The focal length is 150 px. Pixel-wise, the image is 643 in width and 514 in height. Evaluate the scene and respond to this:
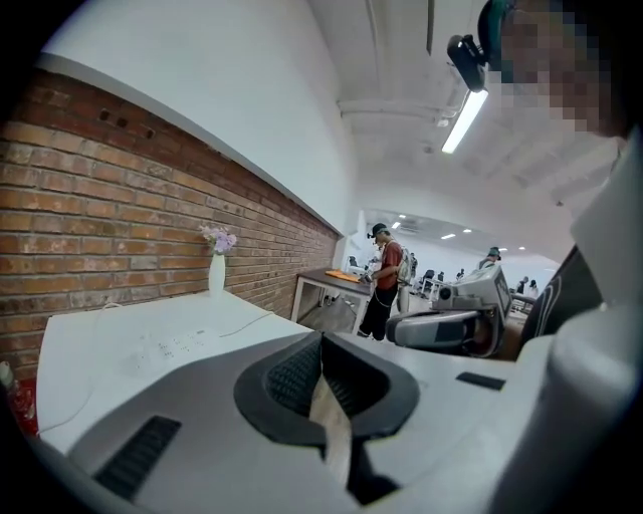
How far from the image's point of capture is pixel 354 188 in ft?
10.079

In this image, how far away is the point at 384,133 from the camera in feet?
6.430

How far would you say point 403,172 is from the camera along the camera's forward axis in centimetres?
274.6

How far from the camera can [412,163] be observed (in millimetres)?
2536

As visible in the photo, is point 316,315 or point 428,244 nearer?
point 316,315

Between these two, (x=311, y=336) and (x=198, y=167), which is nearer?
(x=311, y=336)

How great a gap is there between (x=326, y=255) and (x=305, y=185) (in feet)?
5.273

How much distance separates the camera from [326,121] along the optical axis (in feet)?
3.979

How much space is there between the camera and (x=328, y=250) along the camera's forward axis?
2.725 m

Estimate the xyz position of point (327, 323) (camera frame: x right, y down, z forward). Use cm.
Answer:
(8.3, 103.4, 222.0)

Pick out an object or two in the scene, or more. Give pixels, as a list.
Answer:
- power strip [170, 343]

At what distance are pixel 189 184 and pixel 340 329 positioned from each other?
230.1 cm

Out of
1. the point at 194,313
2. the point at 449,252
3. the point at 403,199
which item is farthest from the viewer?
the point at 449,252

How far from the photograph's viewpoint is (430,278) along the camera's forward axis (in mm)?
4753

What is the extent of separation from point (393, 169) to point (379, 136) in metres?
0.938

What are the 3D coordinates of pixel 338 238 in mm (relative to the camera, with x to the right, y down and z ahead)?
(356, -400, 3256)

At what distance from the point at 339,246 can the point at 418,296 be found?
4.177 meters

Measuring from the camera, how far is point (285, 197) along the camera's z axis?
1188 mm
